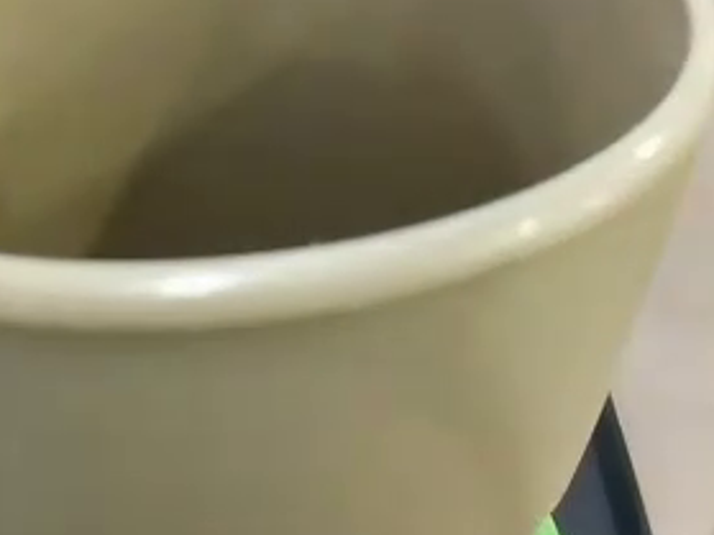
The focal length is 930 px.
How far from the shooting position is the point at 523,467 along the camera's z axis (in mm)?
71

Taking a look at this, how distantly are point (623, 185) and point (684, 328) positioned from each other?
0.513 m

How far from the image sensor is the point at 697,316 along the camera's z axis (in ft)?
1.775

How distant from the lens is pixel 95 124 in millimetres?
116

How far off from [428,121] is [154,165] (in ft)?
0.123

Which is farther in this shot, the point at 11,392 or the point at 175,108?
the point at 175,108

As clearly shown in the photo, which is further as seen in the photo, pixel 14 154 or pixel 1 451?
pixel 14 154

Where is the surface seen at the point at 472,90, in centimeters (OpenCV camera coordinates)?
(1.4, -2.1, 10.9)

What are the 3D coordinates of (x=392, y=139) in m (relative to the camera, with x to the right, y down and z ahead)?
(0.005, -0.016, 0.120)

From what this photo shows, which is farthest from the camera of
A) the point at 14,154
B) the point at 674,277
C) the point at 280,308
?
the point at 674,277

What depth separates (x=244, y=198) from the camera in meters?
0.129

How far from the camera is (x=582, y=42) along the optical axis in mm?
92

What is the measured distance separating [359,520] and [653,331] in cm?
50.3

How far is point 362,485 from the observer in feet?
0.197

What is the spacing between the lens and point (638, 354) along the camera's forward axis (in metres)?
0.522

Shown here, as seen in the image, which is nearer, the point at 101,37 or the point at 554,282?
the point at 554,282

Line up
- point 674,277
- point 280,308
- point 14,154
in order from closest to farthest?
point 280,308, point 14,154, point 674,277

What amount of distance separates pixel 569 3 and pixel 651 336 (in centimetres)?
47.1

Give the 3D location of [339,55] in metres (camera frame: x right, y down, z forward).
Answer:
(-0.002, -0.027, 0.116)

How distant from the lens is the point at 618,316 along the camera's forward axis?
0.067 meters

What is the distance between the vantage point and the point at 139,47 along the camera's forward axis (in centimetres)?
11.3

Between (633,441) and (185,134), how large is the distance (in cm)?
40.8

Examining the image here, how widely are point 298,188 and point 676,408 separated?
1.369 feet
